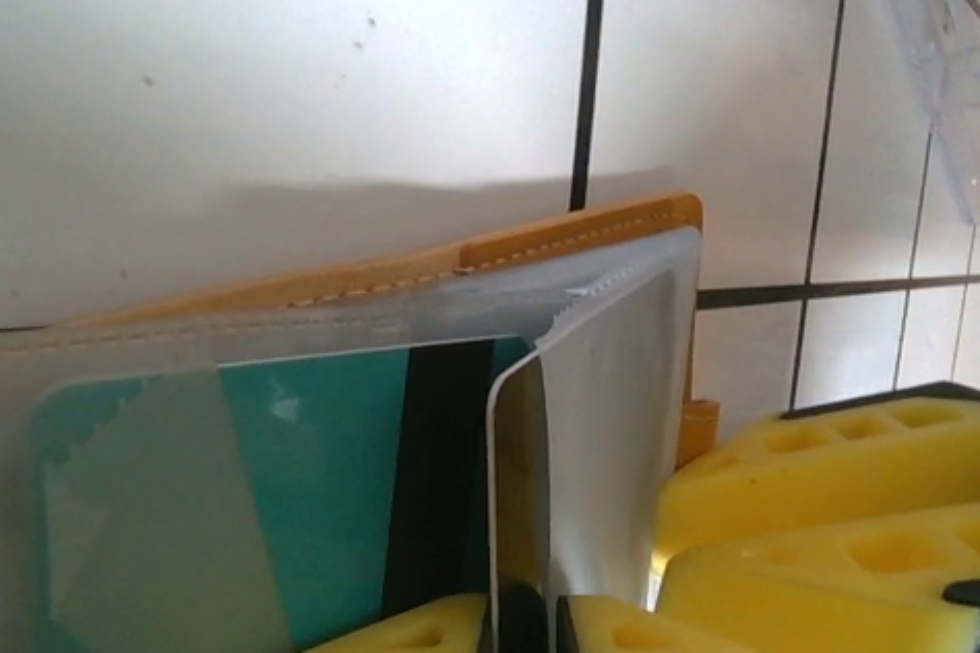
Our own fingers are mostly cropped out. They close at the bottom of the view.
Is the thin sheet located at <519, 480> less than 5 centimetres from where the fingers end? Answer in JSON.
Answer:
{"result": true}
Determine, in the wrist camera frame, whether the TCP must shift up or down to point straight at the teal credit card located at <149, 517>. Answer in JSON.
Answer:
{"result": "up"}
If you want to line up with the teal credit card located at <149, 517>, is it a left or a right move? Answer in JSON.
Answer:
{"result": "left"}
